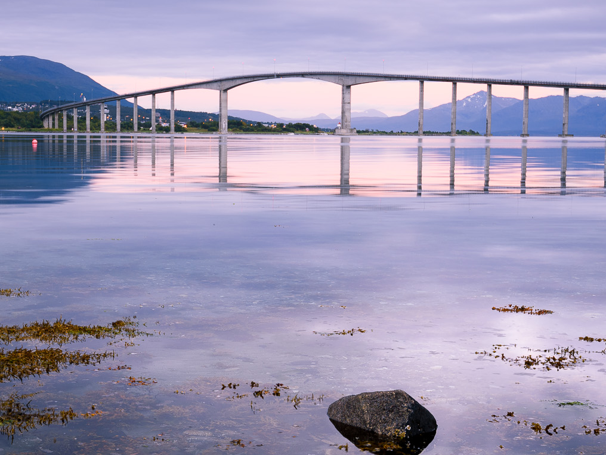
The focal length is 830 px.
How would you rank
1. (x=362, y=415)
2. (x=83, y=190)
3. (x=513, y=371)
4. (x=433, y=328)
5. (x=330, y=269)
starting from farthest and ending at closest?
(x=83, y=190) > (x=330, y=269) > (x=433, y=328) > (x=513, y=371) > (x=362, y=415)

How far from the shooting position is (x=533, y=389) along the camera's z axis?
38.9 ft

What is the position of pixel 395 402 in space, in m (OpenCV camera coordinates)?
(1.11, 2.11, 10.01)

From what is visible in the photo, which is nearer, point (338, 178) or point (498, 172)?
point (338, 178)

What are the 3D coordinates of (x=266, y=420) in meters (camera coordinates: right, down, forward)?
(-0.46, 2.41, 10.32)

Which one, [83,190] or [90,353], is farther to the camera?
[83,190]

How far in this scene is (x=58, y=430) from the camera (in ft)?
32.0

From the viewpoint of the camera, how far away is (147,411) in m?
10.5

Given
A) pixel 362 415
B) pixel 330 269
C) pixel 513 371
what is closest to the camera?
pixel 362 415

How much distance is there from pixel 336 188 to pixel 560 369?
3987 cm

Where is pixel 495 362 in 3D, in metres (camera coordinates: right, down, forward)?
(2.98, 2.10, 13.08)

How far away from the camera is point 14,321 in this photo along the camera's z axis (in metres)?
15.0

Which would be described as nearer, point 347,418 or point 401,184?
point 347,418

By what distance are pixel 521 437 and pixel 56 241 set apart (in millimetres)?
19034

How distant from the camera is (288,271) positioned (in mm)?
21102

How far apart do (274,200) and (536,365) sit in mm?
30259

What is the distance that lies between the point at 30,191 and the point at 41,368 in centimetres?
3589

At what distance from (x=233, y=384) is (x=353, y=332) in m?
3.60

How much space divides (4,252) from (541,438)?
57.5ft

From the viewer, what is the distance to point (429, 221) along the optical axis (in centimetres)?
3377

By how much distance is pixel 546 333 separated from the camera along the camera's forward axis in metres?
14.9

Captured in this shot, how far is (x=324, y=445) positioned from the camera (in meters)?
9.60

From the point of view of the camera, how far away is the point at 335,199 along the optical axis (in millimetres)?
44283
